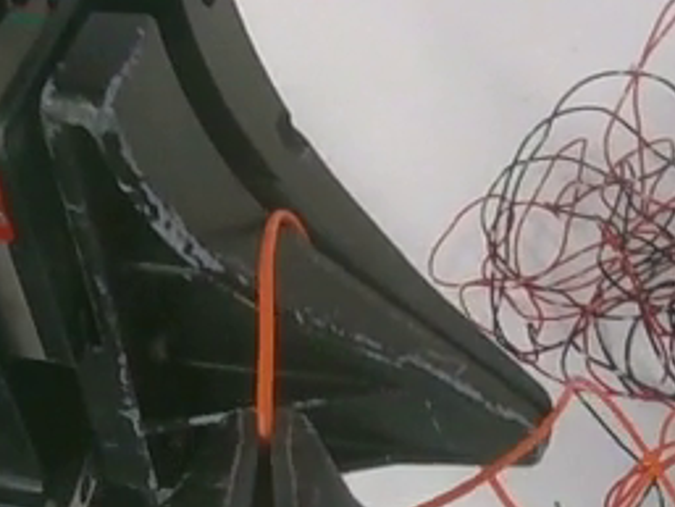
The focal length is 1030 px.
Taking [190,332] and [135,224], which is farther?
[190,332]

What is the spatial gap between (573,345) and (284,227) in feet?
0.975

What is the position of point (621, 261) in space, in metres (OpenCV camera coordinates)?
(0.121, 0.004, 0.450)

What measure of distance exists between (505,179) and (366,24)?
148 millimetres

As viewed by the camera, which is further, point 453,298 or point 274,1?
point 274,1

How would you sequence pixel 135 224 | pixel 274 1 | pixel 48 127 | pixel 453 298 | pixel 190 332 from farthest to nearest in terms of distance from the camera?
1. pixel 274 1
2. pixel 453 298
3. pixel 190 332
4. pixel 135 224
5. pixel 48 127

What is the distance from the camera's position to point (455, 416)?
19.6cm

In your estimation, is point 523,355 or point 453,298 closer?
point 523,355

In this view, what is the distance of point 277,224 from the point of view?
170 millimetres

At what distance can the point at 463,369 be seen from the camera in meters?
0.191

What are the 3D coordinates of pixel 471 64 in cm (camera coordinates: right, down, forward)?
(6.8, -9.6, 54.1)

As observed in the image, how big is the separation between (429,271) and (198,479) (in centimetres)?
39.5

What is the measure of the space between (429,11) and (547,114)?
0.348 feet

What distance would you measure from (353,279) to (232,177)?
2.9 cm

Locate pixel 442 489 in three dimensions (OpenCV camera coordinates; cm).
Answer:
(4.6, 10.5, 45.3)

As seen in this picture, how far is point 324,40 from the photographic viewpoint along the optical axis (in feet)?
1.990

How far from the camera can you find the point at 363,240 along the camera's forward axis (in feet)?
0.621

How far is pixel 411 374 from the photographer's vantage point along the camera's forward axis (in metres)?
0.186

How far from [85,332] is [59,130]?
0.134 ft

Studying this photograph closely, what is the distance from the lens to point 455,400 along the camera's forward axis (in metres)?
0.193

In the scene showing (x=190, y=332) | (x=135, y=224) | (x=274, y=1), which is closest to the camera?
(x=135, y=224)

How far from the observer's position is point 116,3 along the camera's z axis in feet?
0.514

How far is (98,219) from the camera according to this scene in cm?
14.9
